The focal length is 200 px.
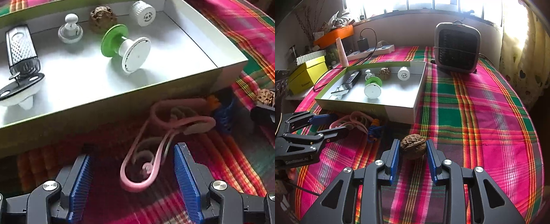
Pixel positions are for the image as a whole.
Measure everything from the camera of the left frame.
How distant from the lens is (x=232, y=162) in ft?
0.442

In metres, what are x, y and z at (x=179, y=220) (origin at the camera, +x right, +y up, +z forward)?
(0.027, -0.069, 0.109)

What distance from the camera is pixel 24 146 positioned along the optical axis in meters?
0.111

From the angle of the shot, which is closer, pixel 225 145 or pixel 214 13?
pixel 225 145

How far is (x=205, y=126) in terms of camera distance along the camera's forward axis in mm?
137

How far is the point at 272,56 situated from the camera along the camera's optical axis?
22.7cm

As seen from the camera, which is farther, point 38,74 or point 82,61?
point 82,61

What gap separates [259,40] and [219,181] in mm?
267

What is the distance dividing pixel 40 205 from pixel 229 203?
0.075m

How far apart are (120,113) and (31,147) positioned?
0.065 meters

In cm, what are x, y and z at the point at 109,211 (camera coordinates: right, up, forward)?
(-1.7, -6.1, 10.8)

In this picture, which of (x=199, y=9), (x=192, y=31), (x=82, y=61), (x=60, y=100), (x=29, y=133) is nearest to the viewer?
(x=29, y=133)

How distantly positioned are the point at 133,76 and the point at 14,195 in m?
0.134

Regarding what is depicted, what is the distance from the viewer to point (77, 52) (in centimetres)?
17.8

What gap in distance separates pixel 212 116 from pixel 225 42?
0.080 metres

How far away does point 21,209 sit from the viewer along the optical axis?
6.6 centimetres

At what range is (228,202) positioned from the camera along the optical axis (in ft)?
0.216

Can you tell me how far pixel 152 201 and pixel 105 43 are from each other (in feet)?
0.413

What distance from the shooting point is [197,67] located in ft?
0.610

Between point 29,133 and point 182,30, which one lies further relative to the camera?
point 182,30

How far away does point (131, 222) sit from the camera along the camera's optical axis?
4.18 inches

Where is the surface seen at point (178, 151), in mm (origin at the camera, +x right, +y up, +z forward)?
(23, -23, 108)

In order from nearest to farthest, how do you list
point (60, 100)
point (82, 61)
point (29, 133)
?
point (29, 133), point (60, 100), point (82, 61)
